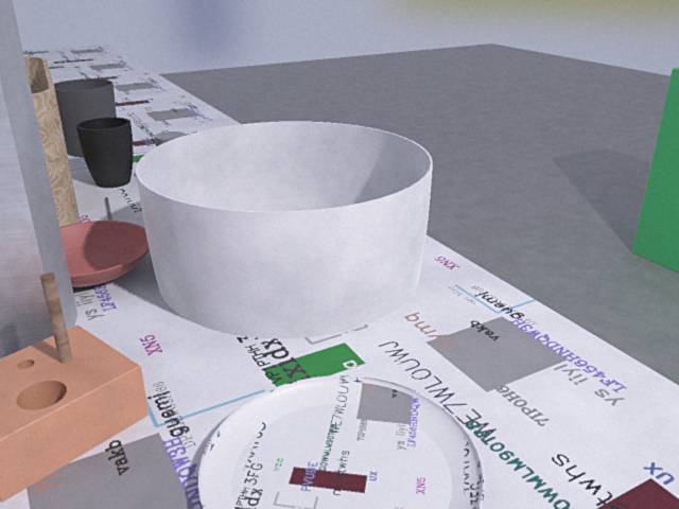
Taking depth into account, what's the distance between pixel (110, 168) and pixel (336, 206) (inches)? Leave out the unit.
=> 10.6
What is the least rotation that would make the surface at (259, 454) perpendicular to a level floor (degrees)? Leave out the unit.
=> 90
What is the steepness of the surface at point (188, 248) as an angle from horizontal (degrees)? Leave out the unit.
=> 89
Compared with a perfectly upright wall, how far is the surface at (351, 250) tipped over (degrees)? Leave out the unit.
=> 1
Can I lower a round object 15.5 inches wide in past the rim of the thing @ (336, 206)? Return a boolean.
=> False
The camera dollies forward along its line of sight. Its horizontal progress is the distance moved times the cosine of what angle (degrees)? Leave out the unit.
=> 26
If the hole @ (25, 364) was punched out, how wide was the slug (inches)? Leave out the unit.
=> 0.4
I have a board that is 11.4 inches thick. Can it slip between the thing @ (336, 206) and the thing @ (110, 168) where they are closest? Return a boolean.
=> False
